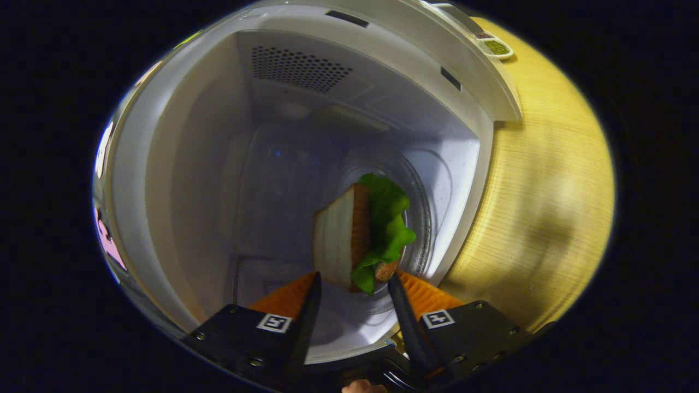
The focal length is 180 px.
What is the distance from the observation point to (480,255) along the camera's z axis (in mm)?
120

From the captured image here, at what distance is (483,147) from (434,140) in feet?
0.156

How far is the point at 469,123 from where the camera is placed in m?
0.091

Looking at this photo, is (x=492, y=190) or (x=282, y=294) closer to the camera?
(x=282, y=294)

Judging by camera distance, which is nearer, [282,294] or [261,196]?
[282,294]

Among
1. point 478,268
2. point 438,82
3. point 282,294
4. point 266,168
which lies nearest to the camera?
point 438,82

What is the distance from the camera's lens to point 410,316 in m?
0.067

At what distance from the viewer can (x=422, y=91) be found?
7.2 cm

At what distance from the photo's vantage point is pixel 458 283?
13.2cm

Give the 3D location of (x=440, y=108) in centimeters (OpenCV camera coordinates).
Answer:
(5.5, -6.4, 8.4)

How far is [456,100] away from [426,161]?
0.074m

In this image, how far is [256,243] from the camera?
0.316 metres

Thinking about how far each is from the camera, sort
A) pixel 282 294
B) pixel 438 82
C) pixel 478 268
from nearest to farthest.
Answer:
pixel 438 82, pixel 282 294, pixel 478 268

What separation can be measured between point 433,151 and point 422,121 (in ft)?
0.123

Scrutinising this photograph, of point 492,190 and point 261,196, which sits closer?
point 492,190

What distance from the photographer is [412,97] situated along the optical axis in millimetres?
83

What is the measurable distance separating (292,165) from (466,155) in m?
0.299

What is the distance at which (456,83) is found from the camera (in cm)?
7.6

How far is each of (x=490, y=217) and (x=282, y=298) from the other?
0.596 ft

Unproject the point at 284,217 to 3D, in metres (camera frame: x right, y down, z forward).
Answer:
(-0.136, 0.040, 0.338)

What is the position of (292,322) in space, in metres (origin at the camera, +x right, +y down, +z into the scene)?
(-0.028, 0.066, 0.060)

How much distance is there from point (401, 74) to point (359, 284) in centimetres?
14.8

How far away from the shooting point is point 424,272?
0.128m
